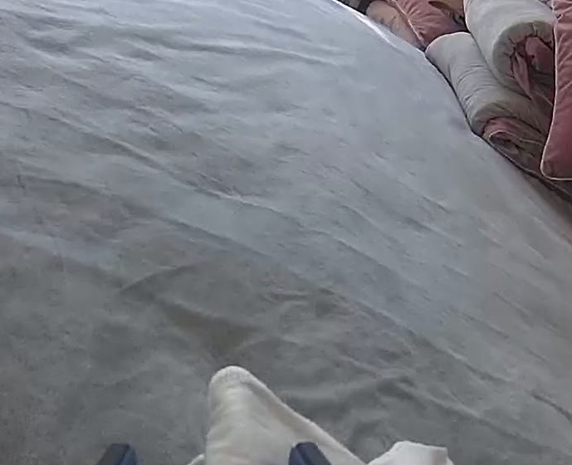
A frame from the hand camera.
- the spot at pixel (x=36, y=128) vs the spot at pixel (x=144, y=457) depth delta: 12.7 cm
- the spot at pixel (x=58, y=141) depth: 32.0 cm
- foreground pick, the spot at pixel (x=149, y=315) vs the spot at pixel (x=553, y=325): the spot at pixel (x=149, y=315)
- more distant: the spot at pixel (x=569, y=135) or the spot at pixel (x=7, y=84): the spot at pixel (x=569, y=135)
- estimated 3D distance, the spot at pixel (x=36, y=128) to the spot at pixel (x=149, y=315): 14.0 cm
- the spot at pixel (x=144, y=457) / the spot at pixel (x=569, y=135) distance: 93.6 cm
